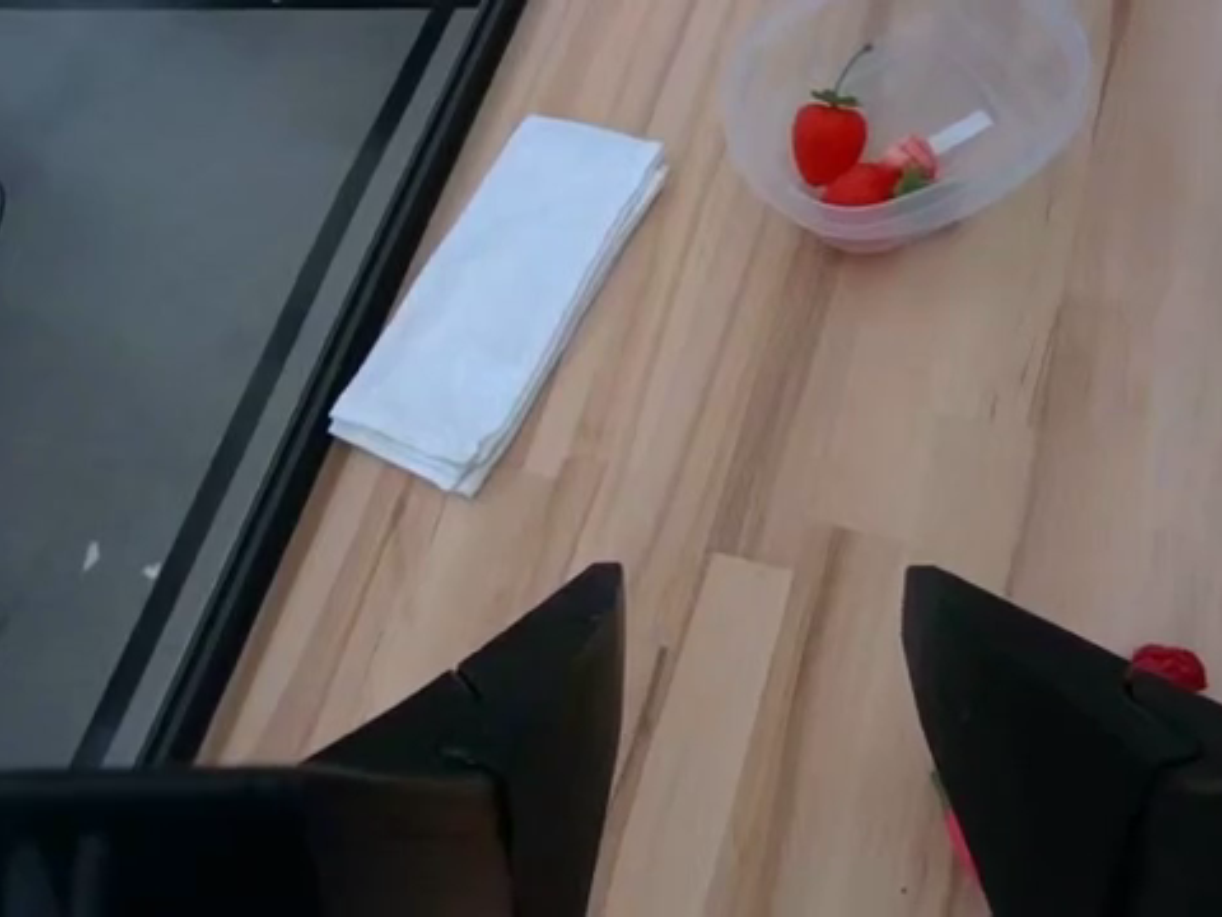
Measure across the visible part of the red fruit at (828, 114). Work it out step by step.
True span: about 3.4 cm
Edges: (798, 114), (861, 116)
Span in pixels = sqrt((861 - 798)^2 + (116 - 114)^2) = 63 px
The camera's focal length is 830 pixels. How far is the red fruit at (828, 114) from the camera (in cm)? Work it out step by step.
Depth = focal length * true span / span in pixels = 830 * 3.4 / 63 = 44.8 cm
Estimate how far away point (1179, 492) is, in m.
0.355
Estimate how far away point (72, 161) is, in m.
2.114
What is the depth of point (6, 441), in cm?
180.4
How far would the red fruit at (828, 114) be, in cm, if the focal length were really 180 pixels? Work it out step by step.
Depth = focal length * true span / span in pixels = 180 * 3.4 / 63 = 9.7 cm
